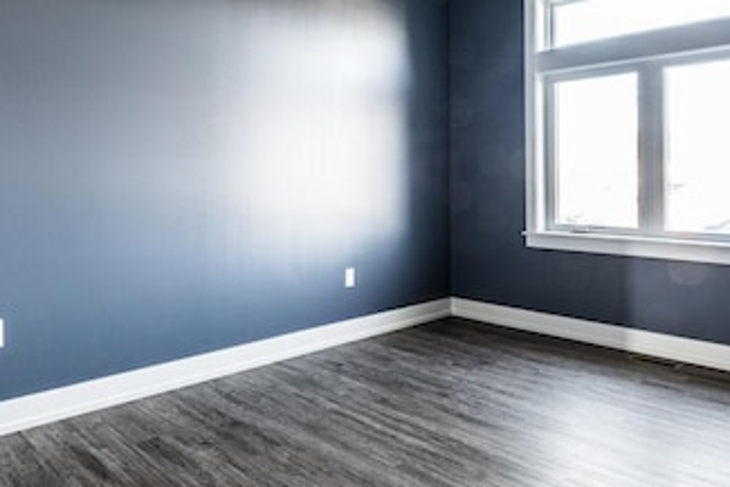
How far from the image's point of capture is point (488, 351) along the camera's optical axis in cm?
387

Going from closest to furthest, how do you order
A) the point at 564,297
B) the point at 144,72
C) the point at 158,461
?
the point at 158,461, the point at 144,72, the point at 564,297

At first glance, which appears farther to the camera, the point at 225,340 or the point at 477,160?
the point at 477,160

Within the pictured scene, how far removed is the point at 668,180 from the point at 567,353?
48.8 inches

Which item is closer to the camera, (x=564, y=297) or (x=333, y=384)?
(x=333, y=384)

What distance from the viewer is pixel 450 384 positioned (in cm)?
327

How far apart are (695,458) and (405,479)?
45.2 inches

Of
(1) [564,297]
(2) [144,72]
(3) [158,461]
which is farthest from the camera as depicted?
(1) [564,297]

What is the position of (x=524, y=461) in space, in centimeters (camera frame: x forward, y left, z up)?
(244, -62, -83)

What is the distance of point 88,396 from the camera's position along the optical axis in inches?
115

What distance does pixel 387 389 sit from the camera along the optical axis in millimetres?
3203

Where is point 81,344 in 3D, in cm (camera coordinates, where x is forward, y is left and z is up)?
(287, 134, -46)

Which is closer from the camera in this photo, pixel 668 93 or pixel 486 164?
pixel 668 93

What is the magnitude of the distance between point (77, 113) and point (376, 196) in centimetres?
209

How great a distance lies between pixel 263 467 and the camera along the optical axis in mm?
2388

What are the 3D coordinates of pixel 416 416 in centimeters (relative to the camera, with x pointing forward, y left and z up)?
(287, -24, -78)

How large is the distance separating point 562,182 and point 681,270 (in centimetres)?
96

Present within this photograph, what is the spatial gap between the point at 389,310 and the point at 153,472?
2289 mm

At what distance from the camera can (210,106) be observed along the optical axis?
3.21m

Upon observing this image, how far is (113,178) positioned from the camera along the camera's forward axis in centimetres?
289

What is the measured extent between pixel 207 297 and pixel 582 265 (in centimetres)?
244

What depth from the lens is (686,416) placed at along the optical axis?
2848 millimetres

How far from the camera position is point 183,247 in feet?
10.5
